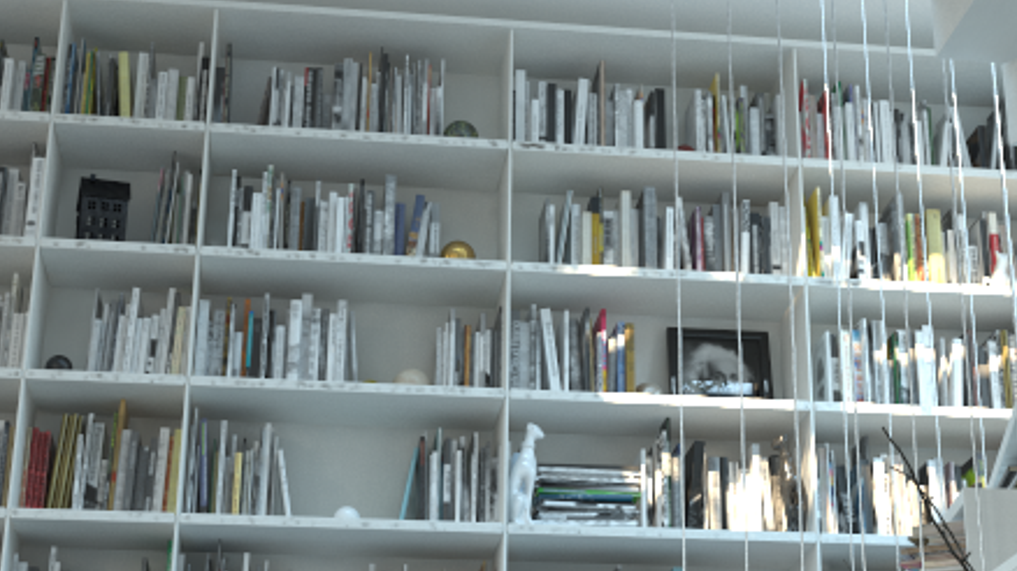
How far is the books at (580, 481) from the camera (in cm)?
565.8
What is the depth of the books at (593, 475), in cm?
567.8
